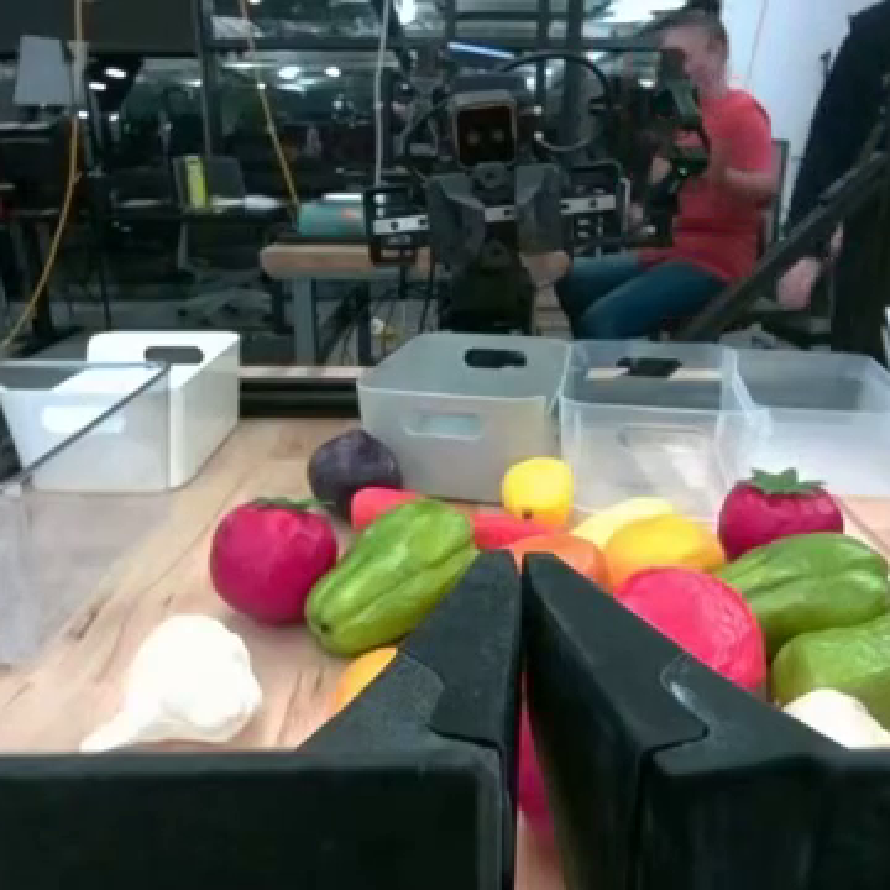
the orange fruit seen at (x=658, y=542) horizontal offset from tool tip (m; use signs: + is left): -0.102
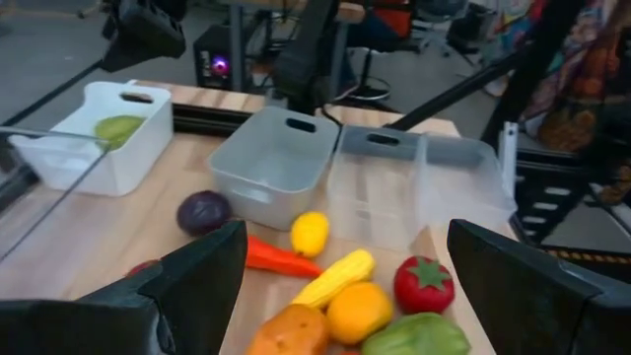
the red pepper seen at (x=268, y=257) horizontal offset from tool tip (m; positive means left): 0.070
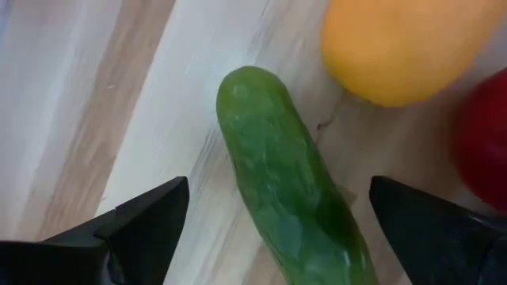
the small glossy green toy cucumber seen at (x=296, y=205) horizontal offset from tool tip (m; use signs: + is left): -0.007
